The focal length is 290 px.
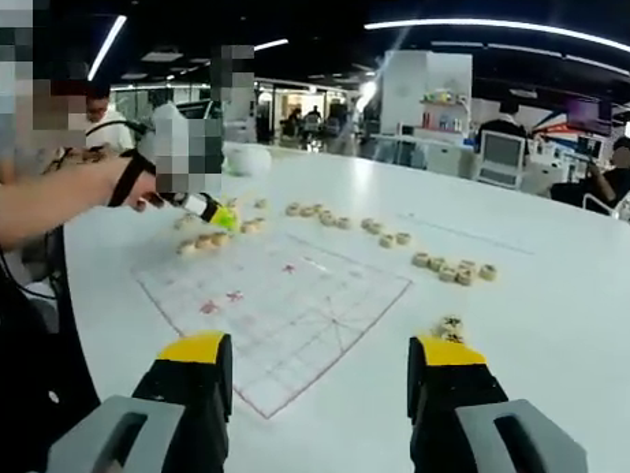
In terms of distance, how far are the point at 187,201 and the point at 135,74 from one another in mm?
6464

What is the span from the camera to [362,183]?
2.735 feet

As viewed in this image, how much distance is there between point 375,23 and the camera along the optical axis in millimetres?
3410

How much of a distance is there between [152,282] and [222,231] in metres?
0.18

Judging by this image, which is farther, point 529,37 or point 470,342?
point 529,37

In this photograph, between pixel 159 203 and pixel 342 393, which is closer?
pixel 342 393

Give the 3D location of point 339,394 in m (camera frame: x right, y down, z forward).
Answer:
(0.018, 0.123, 0.199)

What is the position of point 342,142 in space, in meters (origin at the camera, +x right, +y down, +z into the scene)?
(0.498, -1.695, 5.034)

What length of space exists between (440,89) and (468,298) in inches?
163.54

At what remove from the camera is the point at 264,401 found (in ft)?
0.62

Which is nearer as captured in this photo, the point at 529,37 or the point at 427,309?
the point at 427,309

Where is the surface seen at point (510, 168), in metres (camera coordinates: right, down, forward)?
(1.791, -0.568, 2.149)

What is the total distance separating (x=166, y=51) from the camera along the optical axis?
421.0cm

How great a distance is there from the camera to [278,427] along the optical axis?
169 mm

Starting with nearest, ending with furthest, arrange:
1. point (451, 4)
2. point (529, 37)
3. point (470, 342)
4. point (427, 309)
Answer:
point (470, 342) → point (427, 309) → point (451, 4) → point (529, 37)

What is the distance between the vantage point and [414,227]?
521 mm

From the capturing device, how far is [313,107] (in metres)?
5.13

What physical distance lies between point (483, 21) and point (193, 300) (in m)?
4.24

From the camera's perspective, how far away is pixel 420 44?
13.563ft

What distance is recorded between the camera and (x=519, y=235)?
0.48 metres

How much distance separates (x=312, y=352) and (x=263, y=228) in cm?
29.2

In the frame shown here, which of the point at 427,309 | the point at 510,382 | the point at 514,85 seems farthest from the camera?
the point at 514,85

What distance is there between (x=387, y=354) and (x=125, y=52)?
6148mm
